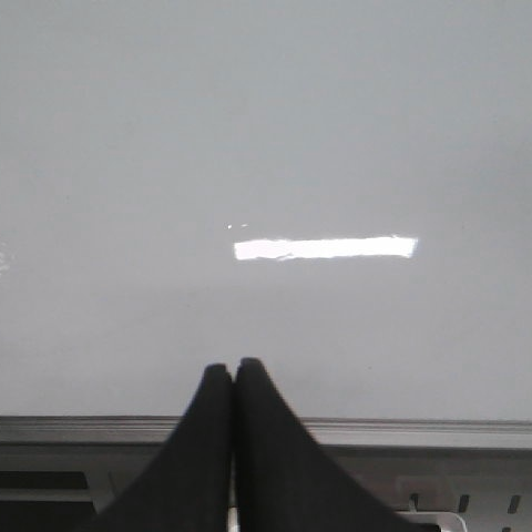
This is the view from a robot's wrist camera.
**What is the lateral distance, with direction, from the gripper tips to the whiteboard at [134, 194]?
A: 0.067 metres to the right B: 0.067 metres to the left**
B

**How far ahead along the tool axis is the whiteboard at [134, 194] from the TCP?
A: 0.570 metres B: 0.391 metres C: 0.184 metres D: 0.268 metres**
D

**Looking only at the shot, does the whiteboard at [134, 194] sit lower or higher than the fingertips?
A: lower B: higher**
B

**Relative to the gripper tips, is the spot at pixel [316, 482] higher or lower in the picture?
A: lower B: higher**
A

